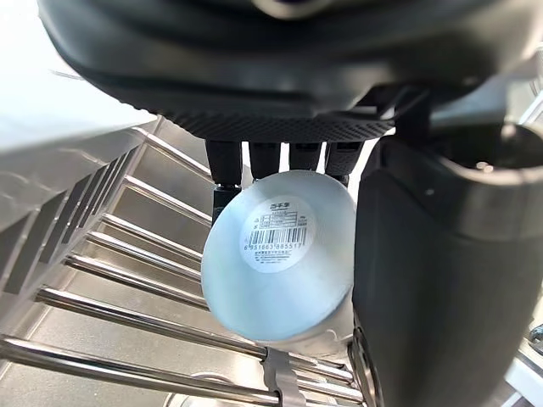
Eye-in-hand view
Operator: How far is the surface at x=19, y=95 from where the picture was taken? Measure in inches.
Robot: Around 4.6 in.
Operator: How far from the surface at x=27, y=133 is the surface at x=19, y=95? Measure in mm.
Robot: Straight line: 57 mm.
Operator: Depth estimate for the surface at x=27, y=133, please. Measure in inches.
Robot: 3.4 in, roughly.
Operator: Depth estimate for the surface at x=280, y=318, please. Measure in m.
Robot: I'd estimate 0.076 m.
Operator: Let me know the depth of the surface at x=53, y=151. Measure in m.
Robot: Depth: 0.071 m.
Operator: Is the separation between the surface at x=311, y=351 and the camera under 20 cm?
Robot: yes
